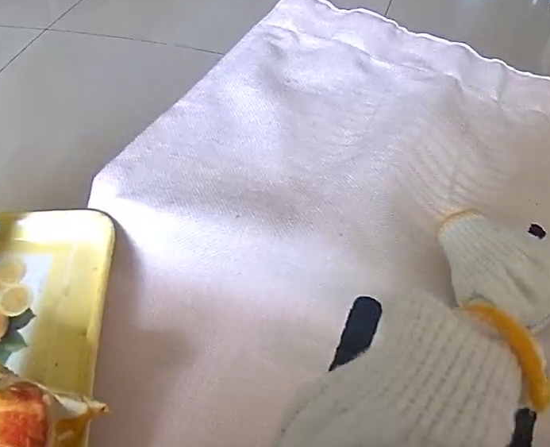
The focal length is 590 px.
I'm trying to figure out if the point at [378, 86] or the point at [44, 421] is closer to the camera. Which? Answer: the point at [44, 421]
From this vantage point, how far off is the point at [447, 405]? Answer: 11.6 centimeters
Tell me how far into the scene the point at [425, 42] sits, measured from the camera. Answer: 48.4 centimeters
